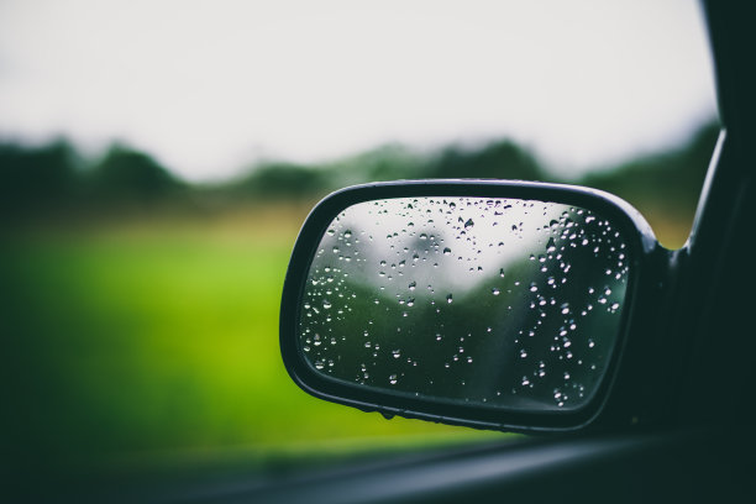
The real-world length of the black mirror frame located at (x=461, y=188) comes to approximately 7.5 inches.
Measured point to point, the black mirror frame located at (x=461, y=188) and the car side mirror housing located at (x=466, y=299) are 2.3 inches apart.
